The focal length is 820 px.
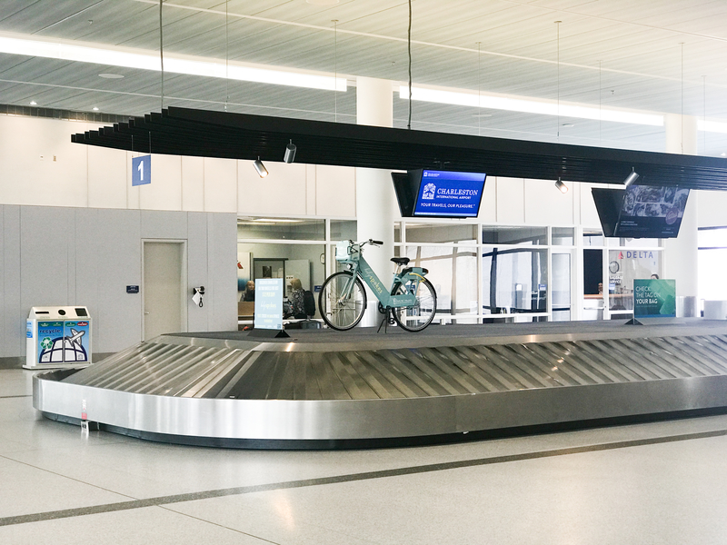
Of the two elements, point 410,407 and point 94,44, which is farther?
point 94,44

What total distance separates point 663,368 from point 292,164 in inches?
391

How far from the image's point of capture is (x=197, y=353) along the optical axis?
26.8 feet

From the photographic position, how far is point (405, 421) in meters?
6.98

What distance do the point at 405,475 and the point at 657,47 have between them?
825cm

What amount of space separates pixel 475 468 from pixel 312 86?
8.46m

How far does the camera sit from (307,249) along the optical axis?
17.2 meters

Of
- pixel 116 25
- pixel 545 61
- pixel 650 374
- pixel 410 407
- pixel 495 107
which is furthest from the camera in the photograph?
pixel 495 107

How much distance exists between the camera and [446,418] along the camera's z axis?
717 cm

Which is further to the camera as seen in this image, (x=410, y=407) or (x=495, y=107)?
(x=495, y=107)

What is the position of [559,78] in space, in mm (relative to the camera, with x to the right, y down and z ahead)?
(3220, -3190, 13492)

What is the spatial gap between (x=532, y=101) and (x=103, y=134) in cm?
890

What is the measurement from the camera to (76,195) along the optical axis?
600 inches

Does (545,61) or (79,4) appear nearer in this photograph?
(79,4)

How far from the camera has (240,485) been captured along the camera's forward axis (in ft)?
18.3

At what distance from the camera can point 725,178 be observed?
37.5ft

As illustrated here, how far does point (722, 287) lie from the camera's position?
25844 millimetres

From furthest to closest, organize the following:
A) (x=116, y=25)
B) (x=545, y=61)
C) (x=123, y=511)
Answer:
(x=545, y=61), (x=116, y=25), (x=123, y=511)

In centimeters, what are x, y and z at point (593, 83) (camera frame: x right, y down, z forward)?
(389, -320, 1386)

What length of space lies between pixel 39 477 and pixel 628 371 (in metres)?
5.78

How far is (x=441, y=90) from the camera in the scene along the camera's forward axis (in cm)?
1427

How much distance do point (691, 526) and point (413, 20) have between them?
24.0ft

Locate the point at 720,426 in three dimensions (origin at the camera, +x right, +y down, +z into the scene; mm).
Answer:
(3545, 1531, 8156)
